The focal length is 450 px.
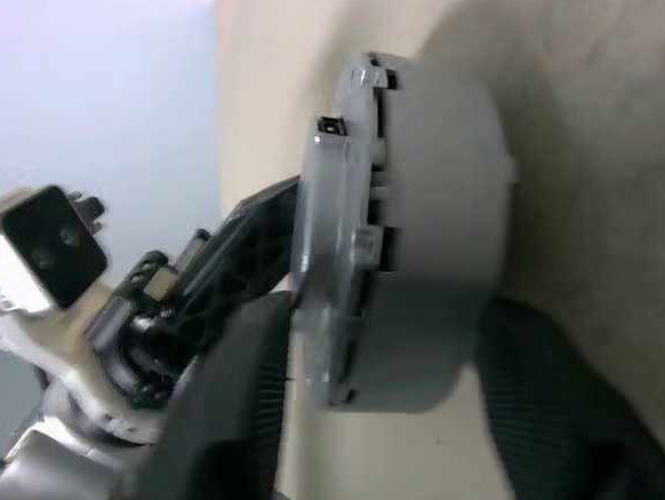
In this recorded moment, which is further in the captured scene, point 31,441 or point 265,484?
point 31,441

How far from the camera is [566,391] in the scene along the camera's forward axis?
0.065 m

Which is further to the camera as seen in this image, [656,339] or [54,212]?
[54,212]

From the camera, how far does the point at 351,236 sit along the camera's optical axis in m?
0.080

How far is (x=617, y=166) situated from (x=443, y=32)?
7.1cm

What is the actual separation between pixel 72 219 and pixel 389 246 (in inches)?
5.37

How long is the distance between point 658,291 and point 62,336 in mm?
172

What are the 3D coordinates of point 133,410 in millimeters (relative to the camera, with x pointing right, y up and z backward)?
(-72, -58, -161)

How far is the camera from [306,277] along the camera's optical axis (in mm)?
93

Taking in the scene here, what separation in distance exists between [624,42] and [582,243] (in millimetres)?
37

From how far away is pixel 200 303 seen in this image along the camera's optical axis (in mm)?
146

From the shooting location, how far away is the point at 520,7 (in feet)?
0.333

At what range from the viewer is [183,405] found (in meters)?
0.064

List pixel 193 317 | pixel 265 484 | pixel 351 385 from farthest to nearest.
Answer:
pixel 193 317 > pixel 351 385 > pixel 265 484

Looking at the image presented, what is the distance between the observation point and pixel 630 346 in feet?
0.270

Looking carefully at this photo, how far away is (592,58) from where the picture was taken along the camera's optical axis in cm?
8.6

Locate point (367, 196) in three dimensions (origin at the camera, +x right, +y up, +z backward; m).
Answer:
(0.006, 0.009, -0.078)

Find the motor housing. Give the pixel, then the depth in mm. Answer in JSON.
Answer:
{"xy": [440, 267], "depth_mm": 78}
